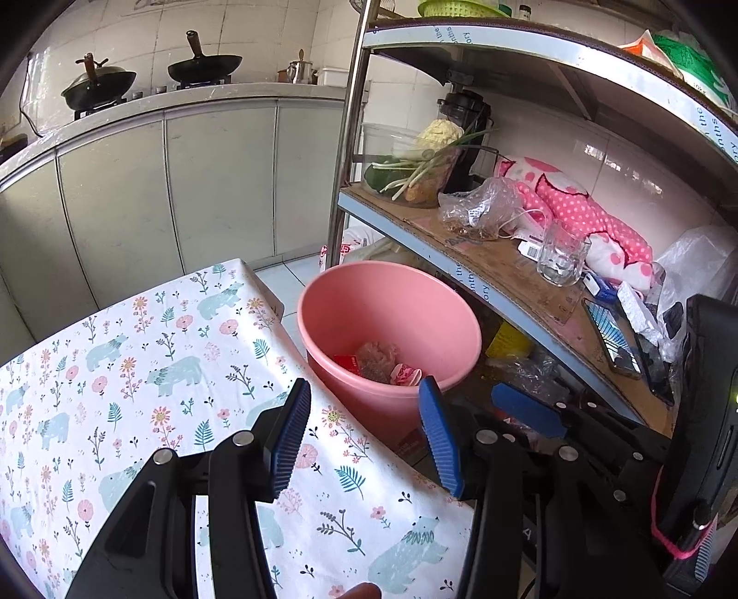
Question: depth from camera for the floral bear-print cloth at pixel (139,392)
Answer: It's roughly 207mm from the lens.

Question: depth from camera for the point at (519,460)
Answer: It's roughly 63mm from the lens.

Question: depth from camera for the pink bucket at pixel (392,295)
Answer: It's roughly 443mm from the lens.

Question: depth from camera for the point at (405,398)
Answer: It's roughly 261mm from the lens.

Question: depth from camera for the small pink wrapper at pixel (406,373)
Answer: It's roughly 477mm from the lens.

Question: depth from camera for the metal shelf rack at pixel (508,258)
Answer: It's roughly 441mm from the lens.

